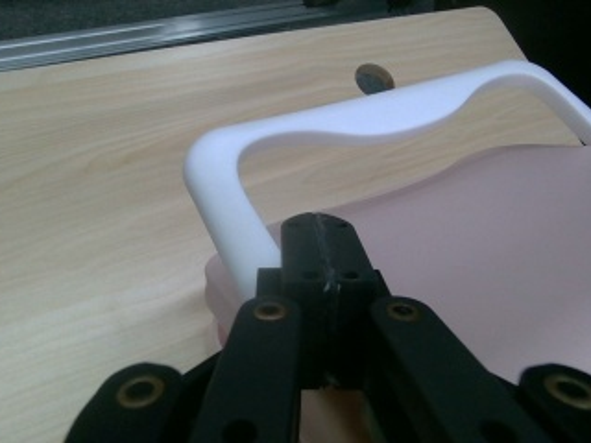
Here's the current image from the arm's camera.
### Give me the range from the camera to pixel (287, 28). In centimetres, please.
133.1 cm

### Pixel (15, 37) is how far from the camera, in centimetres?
105.4 cm

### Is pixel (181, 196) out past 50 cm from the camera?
No

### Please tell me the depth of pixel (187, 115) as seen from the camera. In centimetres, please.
37.9 cm

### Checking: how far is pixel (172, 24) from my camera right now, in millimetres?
1196 mm

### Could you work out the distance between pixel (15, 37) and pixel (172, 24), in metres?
0.429 m

